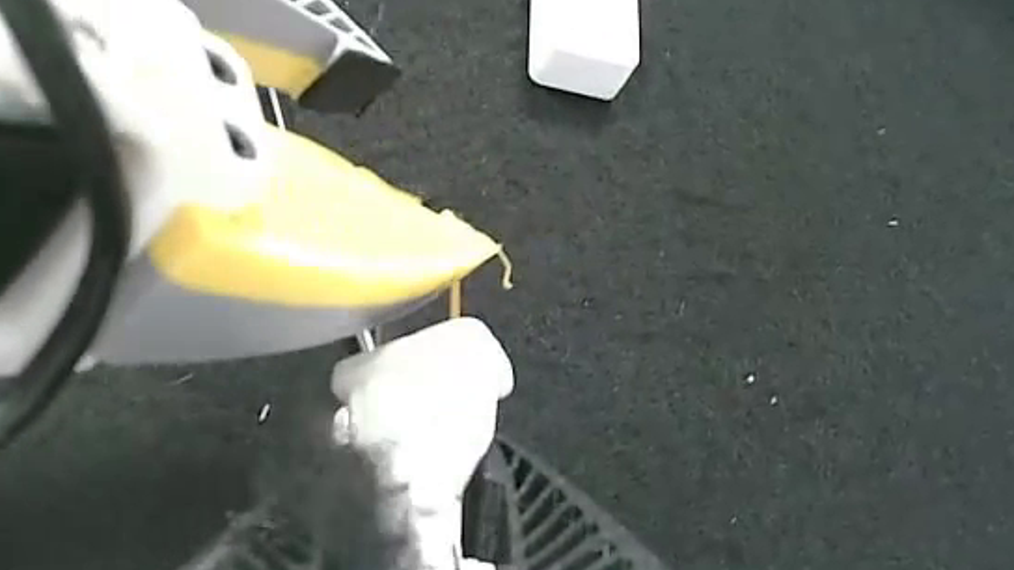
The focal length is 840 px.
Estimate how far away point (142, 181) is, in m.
0.084
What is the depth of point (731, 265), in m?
0.256
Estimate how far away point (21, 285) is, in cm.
8.6
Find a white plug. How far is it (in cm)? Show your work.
Position in the image: (582, 49)
Opposite edges: (530, 2), (638, 6)
Apparent size = sqrt((638 - 530)^2 + (6 - 2)^2) = 108 px
True size ≈ 3.2 cm
Depth = focal length * true size / apparent size = 840 * 3.2 / 108 = 24.9 cm
